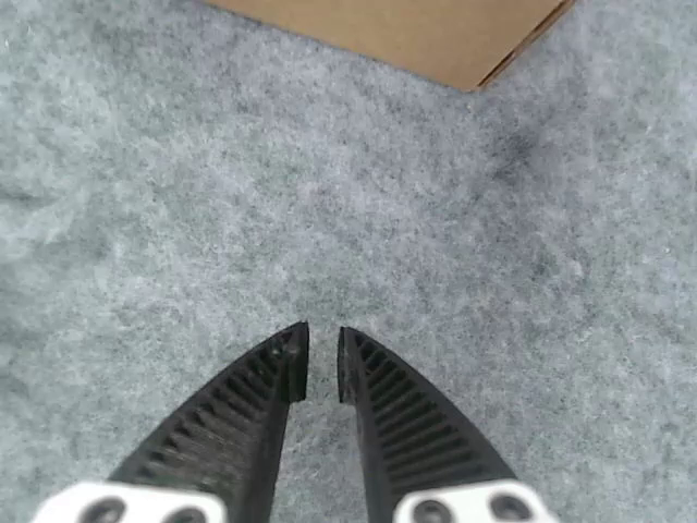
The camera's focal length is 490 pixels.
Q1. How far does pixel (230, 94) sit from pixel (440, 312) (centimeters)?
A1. 12.6

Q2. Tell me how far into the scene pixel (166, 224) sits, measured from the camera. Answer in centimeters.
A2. 19.0

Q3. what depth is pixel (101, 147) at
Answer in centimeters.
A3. 18.9

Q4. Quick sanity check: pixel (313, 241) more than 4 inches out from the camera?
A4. Yes.

